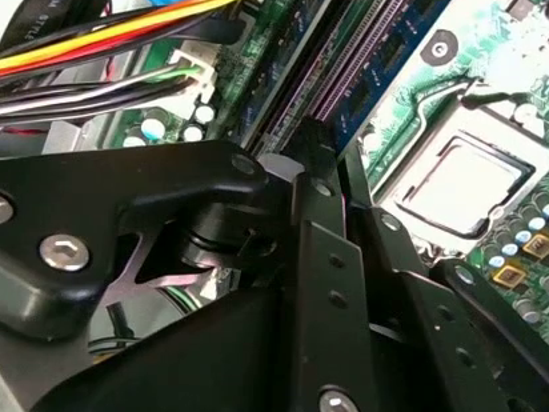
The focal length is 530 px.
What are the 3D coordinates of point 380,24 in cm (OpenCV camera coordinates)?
(3.1, -5.3, 15.2)

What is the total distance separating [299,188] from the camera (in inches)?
4.92

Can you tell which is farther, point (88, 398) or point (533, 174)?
point (533, 174)

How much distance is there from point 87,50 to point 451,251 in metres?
0.154

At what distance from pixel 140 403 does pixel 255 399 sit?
16 mm

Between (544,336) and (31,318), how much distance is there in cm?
24.1

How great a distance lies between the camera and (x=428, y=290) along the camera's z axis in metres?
0.104

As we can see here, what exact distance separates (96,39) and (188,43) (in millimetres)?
38

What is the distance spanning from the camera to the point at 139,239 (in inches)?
3.96

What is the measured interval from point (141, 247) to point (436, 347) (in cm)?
5.7

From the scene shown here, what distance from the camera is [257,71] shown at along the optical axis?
0.162 meters

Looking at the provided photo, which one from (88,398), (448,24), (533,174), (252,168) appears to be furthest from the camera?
(533,174)

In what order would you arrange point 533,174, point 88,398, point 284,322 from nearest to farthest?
point 88,398 → point 284,322 → point 533,174

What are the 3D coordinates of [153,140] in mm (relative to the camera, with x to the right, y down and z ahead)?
(-40, -22, 177)

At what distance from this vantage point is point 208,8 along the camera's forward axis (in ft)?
0.390

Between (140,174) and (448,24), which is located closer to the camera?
(140,174)

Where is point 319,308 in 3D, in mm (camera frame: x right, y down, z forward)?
(7, 16, 83)

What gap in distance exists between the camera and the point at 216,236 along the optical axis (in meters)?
0.115

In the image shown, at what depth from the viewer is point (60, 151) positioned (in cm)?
19.3

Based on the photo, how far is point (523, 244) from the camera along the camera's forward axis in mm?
204

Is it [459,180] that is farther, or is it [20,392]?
[459,180]

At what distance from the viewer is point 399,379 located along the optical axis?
3.43 inches

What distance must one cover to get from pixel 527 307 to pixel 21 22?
0.717ft
